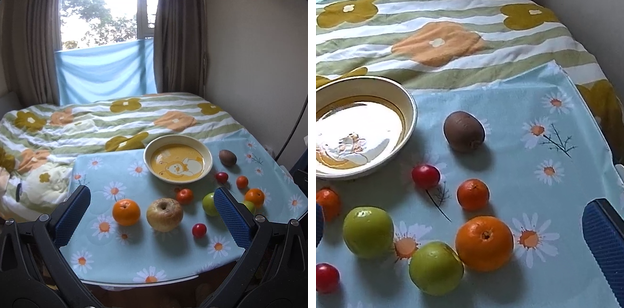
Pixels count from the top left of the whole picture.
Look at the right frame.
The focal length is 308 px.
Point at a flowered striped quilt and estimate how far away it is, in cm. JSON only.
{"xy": [361, 34], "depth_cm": 102.8}
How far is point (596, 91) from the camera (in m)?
0.73
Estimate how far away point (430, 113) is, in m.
0.47
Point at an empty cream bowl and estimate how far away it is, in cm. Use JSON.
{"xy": [349, 126], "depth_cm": 43.8}
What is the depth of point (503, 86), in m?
0.53
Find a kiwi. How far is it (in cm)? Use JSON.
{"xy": [463, 131], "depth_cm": 39.1}
